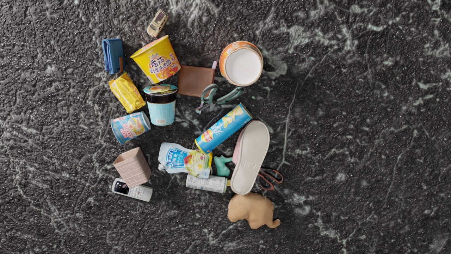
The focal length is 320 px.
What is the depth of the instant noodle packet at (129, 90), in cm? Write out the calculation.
Edge pixels: (117, 77), (138, 108)
Physical size across the view ≈ 12.6 cm
Apparent size = √((138 - 117)² + (108 - 77)²) = 37 px
Distance = focal length × physical size / apparent size = 320 × 12.6 / 37 = 109.0 cm
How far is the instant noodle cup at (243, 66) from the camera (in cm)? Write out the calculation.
Edge pixels: (240, 40), (240, 86)
Physical size across the view ≈ 14.8 cm
Apparent size = 86 - 40 = 46 px
Distance = focal length × physical size / apparent size = 320 × 14.8 / 46 = 103.0 cm
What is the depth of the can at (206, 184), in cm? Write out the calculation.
Edge pixels: (186, 180), (227, 185)
Physical size across the view ≈ 15.0 cm
Apparent size = √((227 - 186)² + (185 - 180)²) = 41 px
Distance = focal length × physical size / apparent size = 320 × 15.0 / 41 = 117.1 cm
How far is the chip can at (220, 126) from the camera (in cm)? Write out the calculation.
Edge pixels: (198, 148), (247, 109)
Physical size across the view ≈ 21.6 cm
Apparent size = √((247 - 198)² + (148 - 109)²) = 63 px
Distance = focal length × physical size / apparent size = 320 × 21.6 / 63 = 109.7 cm
